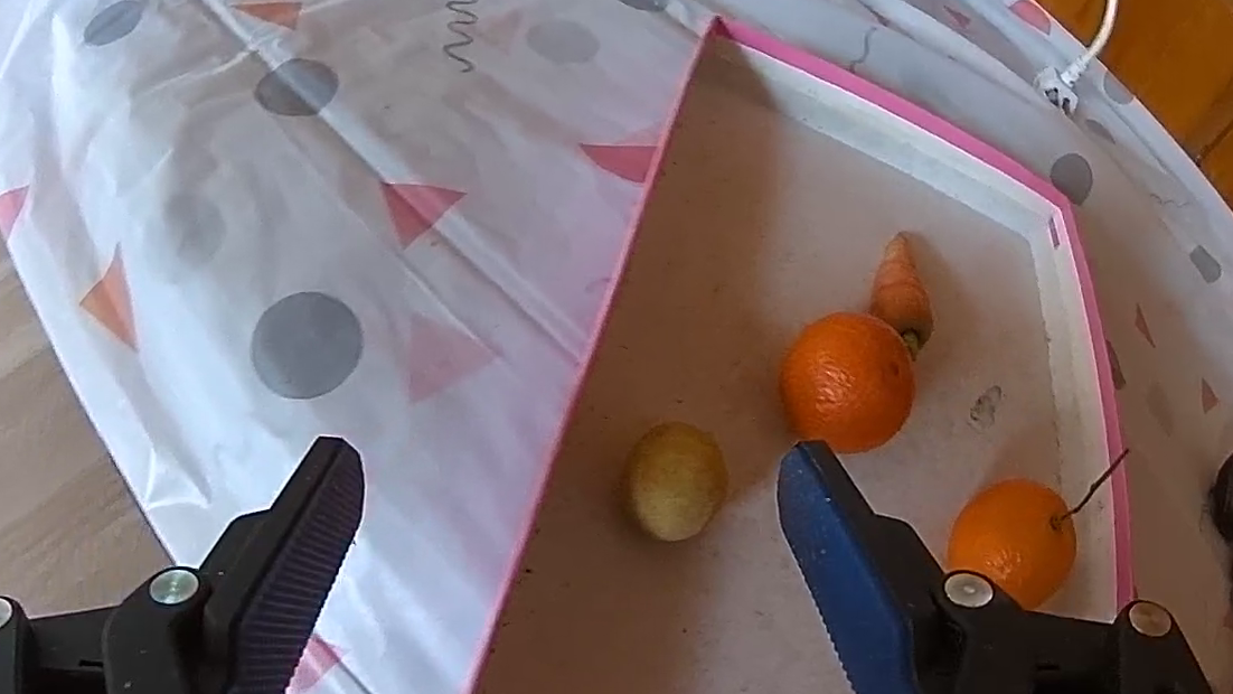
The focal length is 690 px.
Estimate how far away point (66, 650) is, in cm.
5.5
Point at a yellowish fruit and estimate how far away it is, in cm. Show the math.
Pixel: (676, 479)
Endpoints: (639, 525), (708, 435)
Size in pixels = sqrt((708 - 639)^2 + (525 - 435)^2) = 113 px
Real size: about 2.6 cm
Distance from the camera = focal length * real size / size in pixels = 690 * 2.6 / 113 = 15.9 cm
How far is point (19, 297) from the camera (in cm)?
18.9
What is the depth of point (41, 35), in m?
0.225
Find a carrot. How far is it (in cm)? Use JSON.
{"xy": [900, 302], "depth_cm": 20.4}
